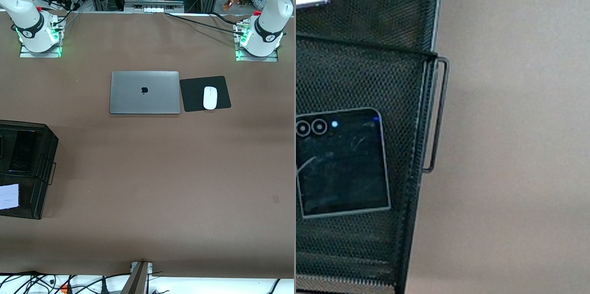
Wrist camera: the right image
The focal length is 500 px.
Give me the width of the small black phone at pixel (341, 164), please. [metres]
Roughly 0.070 m
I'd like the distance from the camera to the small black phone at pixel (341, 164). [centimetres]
Roughly 38.7 cm
